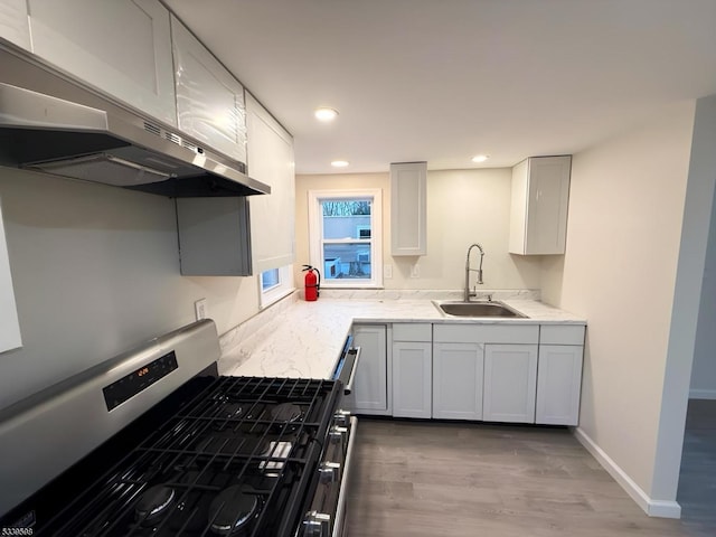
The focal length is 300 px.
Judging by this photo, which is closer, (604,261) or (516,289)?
(604,261)

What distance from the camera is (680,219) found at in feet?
4.91

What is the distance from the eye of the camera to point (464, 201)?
2.92 m

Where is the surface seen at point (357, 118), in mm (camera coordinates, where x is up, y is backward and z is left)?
(820, -1655, 3)

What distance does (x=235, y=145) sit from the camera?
1.23 metres

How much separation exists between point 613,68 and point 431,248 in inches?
75.4

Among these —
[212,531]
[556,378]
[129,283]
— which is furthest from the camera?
[556,378]

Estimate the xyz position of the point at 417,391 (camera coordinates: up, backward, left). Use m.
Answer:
(-0.99, -2.46, -0.48)

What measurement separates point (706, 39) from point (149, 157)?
175 cm

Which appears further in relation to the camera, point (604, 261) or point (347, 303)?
point (347, 303)

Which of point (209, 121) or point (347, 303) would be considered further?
point (347, 303)

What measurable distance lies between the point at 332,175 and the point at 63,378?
2.58m

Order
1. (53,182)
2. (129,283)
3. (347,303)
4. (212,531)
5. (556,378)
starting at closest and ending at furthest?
(212,531) < (53,182) < (129,283) < (556,378) < (347,303)

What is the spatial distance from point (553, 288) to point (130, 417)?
9.80 feet

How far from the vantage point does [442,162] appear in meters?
2.65

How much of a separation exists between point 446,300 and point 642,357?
1.46m

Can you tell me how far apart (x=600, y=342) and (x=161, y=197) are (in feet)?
8.79

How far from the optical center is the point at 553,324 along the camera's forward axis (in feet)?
7.40

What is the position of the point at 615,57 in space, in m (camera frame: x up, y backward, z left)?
(0.77, -1.11, -0.94)

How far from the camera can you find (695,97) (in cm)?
141

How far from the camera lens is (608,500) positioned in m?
1.76

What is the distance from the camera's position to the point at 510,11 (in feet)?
2.92

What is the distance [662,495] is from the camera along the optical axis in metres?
1.65
